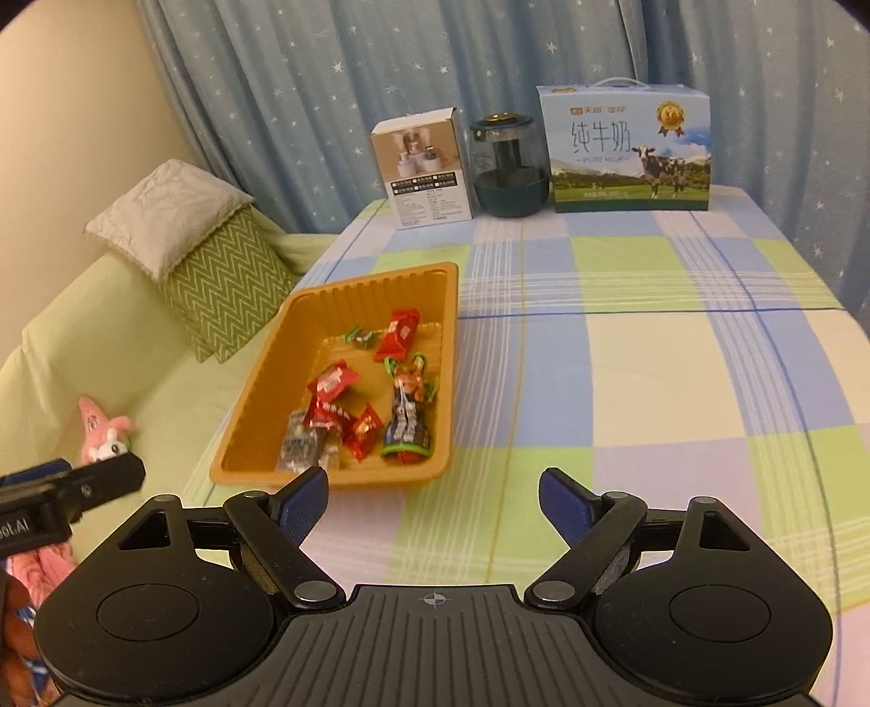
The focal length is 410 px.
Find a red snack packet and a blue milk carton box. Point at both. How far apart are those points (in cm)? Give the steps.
Red snack packet: pixel (336, 379), depth ≈ 40.2 cm
Blue milk carton box: pixel (626, 146), depth ≈ 50.0 cm
Difference in the image plane ≈ 52.8 cm
Depth difference = 50.0 − 40.2 = 9.8 cm
Distance = √(difference in the image plane² + depth difference²) = √(52.8² + 9.8²) = 53.7 cm
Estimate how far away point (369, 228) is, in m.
0.730
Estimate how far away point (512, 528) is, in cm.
29.2
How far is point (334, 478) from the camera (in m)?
0.283
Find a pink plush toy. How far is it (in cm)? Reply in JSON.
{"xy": [104, 435], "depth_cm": 91.6}
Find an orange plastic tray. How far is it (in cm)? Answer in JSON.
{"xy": [303, 342], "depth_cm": 47.5}
